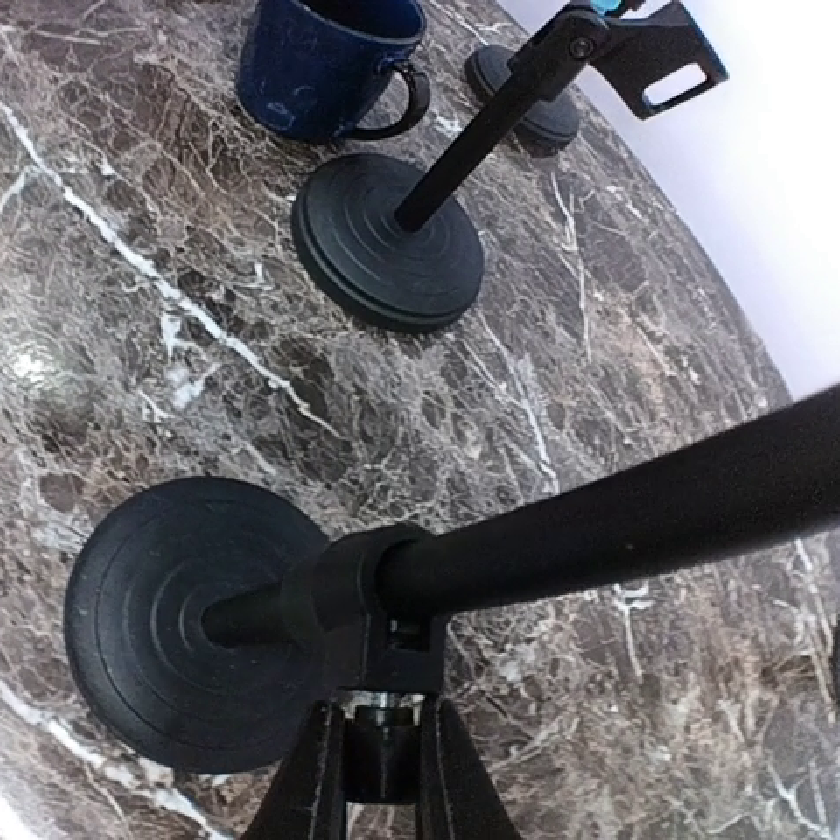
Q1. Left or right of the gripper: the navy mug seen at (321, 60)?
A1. Left.

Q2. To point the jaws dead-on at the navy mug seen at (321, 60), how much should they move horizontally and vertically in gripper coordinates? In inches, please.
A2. Left 1.1 in / up 5.4 in.

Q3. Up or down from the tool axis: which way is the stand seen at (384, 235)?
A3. Up.

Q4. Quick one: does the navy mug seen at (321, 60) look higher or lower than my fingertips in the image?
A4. Higher.

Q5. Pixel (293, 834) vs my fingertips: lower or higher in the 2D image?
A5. Lower.

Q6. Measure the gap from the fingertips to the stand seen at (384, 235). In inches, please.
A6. 9.6 in.

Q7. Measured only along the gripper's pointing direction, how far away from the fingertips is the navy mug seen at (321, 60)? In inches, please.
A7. 9.8 in.

